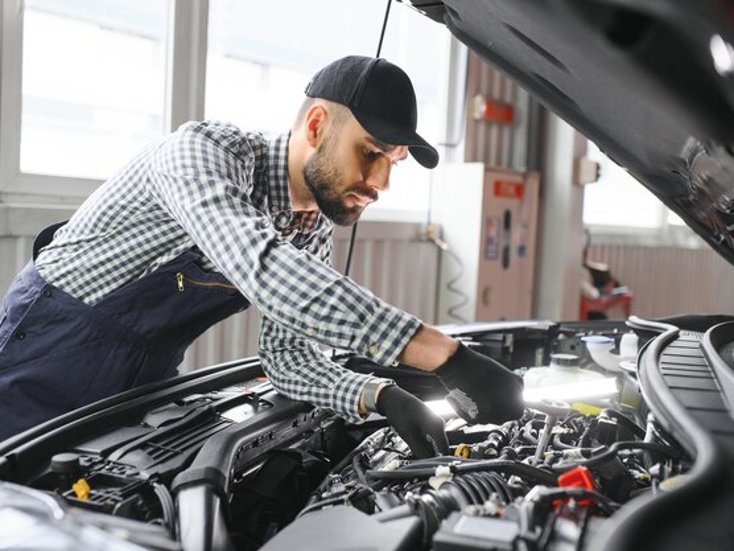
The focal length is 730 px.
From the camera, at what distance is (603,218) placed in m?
5.97

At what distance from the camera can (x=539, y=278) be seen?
4.70m

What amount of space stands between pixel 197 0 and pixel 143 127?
1.83ft

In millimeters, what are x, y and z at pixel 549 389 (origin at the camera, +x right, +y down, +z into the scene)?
(370, 230, 1479)

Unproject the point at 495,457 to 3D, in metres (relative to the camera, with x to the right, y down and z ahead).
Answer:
(0.20, 0.29, 1.15)

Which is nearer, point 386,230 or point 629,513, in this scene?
point 629,513

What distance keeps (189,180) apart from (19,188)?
1.59 meters

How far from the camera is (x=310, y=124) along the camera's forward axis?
1.56m

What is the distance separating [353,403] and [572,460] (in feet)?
1.49

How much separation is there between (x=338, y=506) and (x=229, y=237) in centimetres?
48

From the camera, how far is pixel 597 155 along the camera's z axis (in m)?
5.85

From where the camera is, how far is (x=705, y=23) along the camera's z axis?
0.63 metres

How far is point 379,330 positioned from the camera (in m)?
1.11

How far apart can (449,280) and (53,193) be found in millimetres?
2271

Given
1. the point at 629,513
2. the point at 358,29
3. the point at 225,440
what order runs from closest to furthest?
the point at 629,513
the point at 225,440
the point at 358,29

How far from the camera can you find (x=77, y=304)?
148 centimetres

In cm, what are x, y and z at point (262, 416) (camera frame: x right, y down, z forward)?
(-18, 25, 127)

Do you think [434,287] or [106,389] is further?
[434,287]

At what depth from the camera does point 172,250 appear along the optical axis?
148 centimetres

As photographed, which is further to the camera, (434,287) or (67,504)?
(434,287)

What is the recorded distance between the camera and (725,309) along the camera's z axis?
7.23m

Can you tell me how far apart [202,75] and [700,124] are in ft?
8.14

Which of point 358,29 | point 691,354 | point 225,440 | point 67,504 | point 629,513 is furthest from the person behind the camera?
point 358,29
